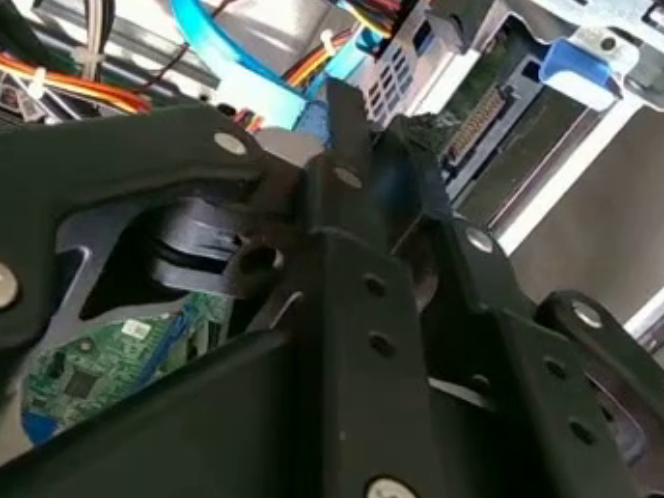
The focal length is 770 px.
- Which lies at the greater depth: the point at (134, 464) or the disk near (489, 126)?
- the disk near (489, 126)
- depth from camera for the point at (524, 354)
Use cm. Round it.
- 10 cm
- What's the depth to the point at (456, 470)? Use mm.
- 84 mm
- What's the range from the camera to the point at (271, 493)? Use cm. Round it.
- 7 cm
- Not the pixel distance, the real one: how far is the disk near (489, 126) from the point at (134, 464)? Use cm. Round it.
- 14 cm
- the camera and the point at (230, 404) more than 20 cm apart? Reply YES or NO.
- NO
